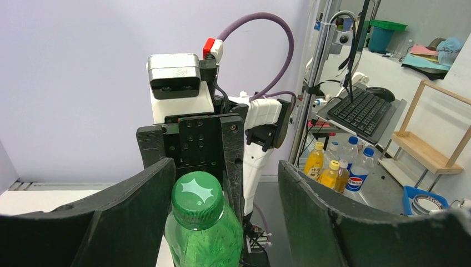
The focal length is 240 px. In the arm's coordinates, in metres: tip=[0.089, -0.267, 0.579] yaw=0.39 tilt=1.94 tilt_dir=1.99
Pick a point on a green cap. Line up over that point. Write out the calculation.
Green cap: pixel (196, 192)
Going straight down, the gripper lands at: (222, 205)
Error right in the image ≈ -0.016 m
Error up in the image ≈ -0.020 m, after correcting for the viewing angle (in raw pixels, the point is above the landing spot)
Image right, in the arm's axes = (cos(yaw), sin(yaw)) = (cos(0.39), sin(0.39)) = (0.925, 0.380)
Image up, in the arm's axes = (-sin(yaw), cos(yaw)) = (-0.380, 0.925)
Move = error right × image right + error up × image up = -0.016 × (0.925, 0.380) + (-0.020) × (-0.380, 0.925) = (-0.007, -0.025) m
Goal = tip + move = (0.089, -0.267) + (-0.007, -0.025) = (0.082, -0.292) m
Distance to move = √((-0.007)² + (-0.025)²) = 0.026 m
Lined up already (within 0.02 m)? 0.026 ≥ 0.02, so no
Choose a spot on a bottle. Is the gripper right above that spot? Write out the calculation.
Bottle: pixel (203, 227)
Going straight down, the gripper lands at: (222, 205)
Error right in the image ≈ -0.011 m
Error up in the image ≈ -0.026 m
Image right, in the arm's axes = (cos(yaw), sin(yaw)) = (cos(0.39), sin(0.39)) = (0.925, 0.380)
Image up, in the arm's axes = (-sin(yaw), cos(yaw)) = (-0.380, 0.925)
Move = error right × image right + error up × image up = -0.011 × (0.925, 0.380) + (-0.026) × (-0.380, 0.925) = (0.000, -0.028) m
Goal = tip + move = (0.089, -0.267) + (0.000, -0.028) = (0.089, -0.295) m
Distance to move = √(0.000² + (-0.028)²) = 0.028 m
Lined up (within 0.02 m)? 0.028 ≥ 0.02, so no
